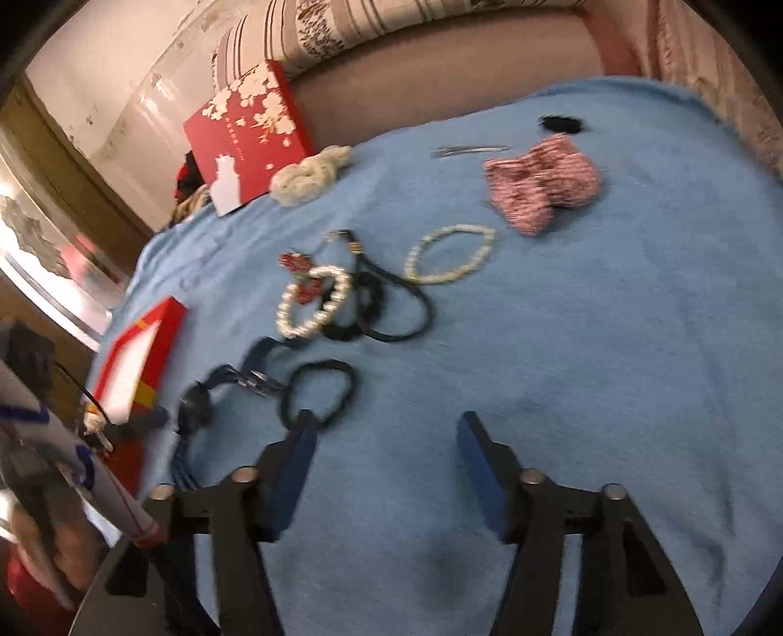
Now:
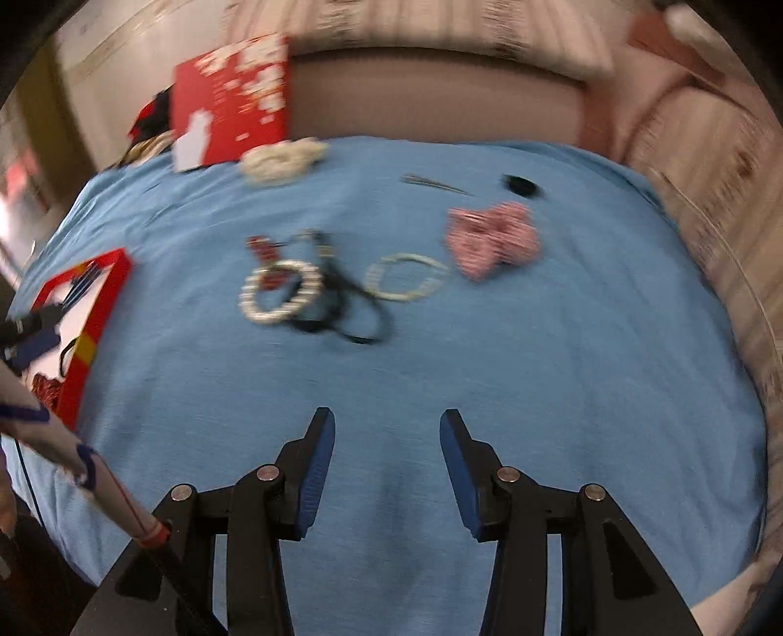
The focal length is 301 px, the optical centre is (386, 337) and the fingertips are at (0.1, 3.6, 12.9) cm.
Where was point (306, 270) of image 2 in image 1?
[333, 274]
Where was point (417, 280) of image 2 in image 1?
[463, 253]
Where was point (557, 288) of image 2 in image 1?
[633, 221]
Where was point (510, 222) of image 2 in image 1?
[557, 157]
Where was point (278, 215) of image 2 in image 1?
[309, 226]
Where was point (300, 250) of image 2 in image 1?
[329, 255]
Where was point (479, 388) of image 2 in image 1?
[555, 368]
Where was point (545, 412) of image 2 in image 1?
[650, 386]
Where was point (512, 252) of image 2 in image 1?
[568, 189]
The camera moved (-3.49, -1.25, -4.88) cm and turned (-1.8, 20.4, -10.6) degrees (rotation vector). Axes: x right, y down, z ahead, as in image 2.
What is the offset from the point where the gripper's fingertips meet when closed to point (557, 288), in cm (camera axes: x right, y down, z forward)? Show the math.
Match in image 1: (633, 221)
Lens distortion: too large to triangulate
Estimated depth ≈ 24.2 cm
Right of the camera ≈ 15.7 cm
Down from the camera ≈ -4.5 cm
Offset = (right, down, depth) − fingertips = (15.7, -4.5, 24.2) − (0.1, 3.6, 12.9) = (15.6, -8.1, 11.3) cm
Between the fingers? no
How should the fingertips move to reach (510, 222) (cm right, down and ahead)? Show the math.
Match in image 1: (557, 157)
Lens distortion: too large to triangulate
Estimated depth ≈ 24.6 cm
Right of the camera ≈ 11.4 cm
Down from the camera ≈ -10.5 cm
Offset = (right, down, depth) − fingertips = (11.4, -10.5, 24.6) − (0.1, 3.6, 12.9) = (11.3, -14.1, 11.7) cm
Between the fingers? no
